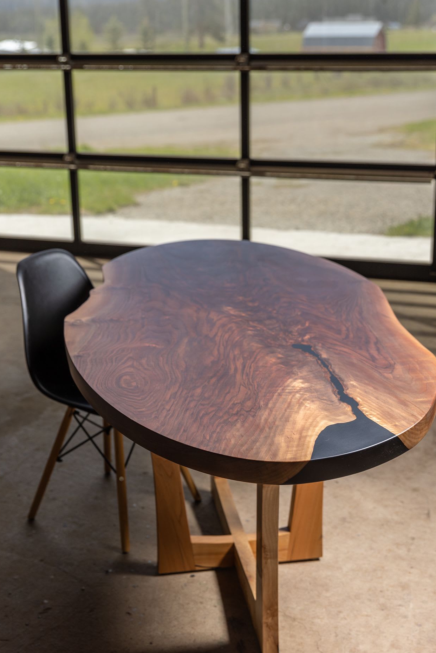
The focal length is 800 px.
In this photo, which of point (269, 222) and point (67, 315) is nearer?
point (67, 315)

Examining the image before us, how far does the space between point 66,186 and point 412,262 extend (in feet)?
7.97

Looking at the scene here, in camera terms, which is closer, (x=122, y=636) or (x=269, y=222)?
(x=122, y=636)

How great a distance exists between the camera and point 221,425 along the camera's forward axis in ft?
5.30

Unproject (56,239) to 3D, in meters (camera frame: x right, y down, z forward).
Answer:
(-1.16, -0.62, 5.69)

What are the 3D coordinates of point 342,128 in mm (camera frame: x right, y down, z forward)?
(767, -1218, 4907)

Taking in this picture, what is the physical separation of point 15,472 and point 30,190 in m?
3.25

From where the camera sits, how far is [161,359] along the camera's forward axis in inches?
76.1

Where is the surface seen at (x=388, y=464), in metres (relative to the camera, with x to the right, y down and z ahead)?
(0.63, 0.51, 2.94)

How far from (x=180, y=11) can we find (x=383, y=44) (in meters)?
1.30

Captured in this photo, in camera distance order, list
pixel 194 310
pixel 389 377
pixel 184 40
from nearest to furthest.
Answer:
pixel 389 377 < pixel 194 310 < pixel 184 40

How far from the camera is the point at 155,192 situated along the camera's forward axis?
540cm

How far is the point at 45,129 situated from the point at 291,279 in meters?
3.53

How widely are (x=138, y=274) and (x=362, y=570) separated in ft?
3.83

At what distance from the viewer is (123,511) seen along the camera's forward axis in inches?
95.0

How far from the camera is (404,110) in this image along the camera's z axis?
15.6 ft

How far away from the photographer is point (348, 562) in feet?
7.82

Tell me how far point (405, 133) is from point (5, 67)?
2759 millimetres

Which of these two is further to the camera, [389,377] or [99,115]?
[99,115]

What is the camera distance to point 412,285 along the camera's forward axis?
491cm

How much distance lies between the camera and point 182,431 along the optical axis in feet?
5.23

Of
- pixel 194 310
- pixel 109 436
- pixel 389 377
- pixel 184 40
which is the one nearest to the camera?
pixel 389 377

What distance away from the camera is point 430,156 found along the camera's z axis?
15.6 feet
